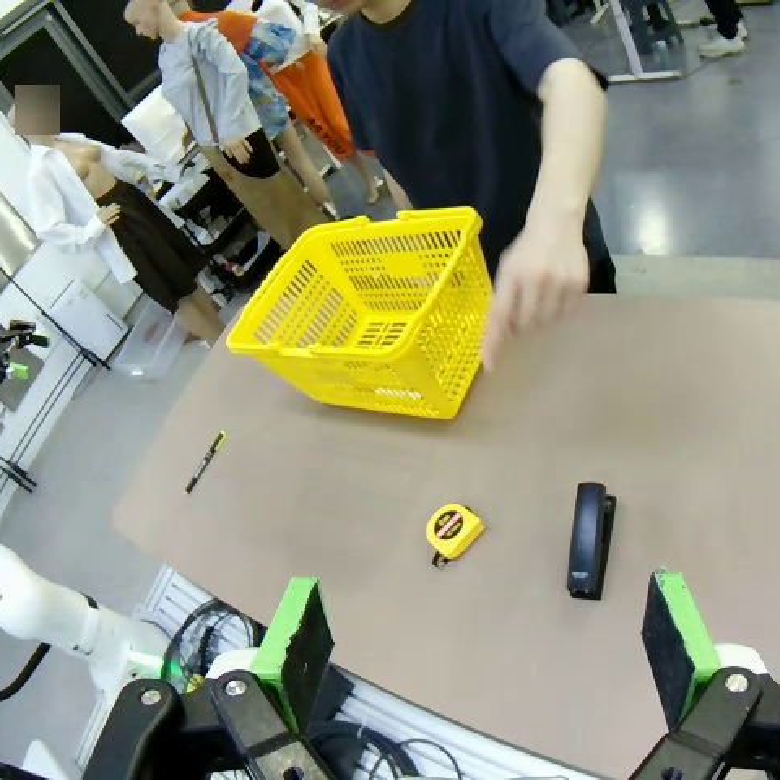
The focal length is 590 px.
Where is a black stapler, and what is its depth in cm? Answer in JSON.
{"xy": [595, 507], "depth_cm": 58.6}
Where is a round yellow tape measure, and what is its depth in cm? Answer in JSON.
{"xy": [454, 527], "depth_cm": 67.6}
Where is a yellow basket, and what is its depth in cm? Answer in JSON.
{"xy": [371, 312], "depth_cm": 99.9}
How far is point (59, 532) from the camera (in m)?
2.693
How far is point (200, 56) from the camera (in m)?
1.704
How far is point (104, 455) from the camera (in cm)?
289.5
